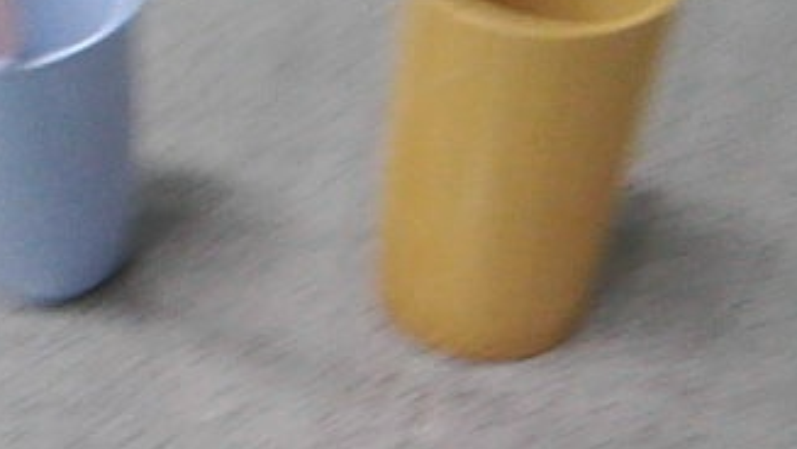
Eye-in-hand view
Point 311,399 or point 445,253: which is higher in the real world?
Point 445,253

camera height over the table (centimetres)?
30.5 cm

